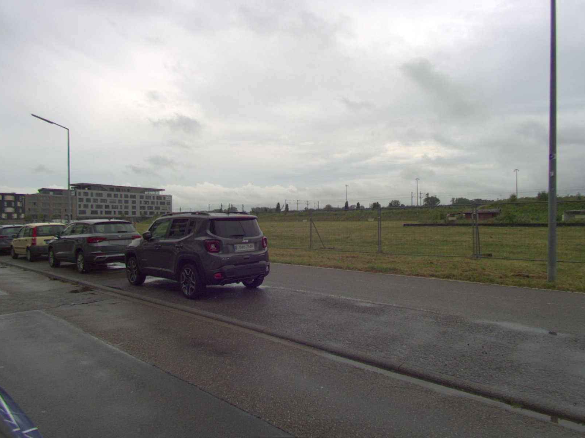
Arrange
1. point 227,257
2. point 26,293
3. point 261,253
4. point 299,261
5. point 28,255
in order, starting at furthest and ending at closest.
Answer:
point 28,255 → point 299,261 → point 26,293 → point 261,253 → point 227,257

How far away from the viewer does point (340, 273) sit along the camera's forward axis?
9.60 metres

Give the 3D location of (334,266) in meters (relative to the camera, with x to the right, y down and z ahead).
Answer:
(1.25, 1.39, 10.84)

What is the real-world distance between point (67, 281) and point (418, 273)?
9.35 metres

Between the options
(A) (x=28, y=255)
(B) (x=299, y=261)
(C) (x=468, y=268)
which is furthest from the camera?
(A) (x=28, y=255)

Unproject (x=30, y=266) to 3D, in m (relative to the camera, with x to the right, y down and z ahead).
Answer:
(-10.07, 1.77, 13.95)

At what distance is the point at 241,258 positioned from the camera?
7092 millimetres

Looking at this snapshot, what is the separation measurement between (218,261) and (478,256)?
372 inches

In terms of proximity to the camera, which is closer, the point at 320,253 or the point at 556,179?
the point at 556,179

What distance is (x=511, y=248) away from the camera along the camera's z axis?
15.9 metres

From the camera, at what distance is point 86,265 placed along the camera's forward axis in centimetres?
1078

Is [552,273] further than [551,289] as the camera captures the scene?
Yes

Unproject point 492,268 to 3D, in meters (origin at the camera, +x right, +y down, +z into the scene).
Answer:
(5.06, 1.23, 9.28)

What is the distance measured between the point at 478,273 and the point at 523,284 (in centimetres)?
95

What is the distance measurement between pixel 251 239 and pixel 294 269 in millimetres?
3658

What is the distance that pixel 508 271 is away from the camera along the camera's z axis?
8759 mm

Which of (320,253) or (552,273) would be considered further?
(320,253)

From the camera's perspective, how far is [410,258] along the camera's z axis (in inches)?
475

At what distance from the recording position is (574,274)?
8.47 metres

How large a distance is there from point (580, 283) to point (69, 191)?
1191 inches

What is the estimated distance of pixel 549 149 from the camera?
7861 millimetres

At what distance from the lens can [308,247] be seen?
55.5ft

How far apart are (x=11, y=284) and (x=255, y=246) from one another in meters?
7.03
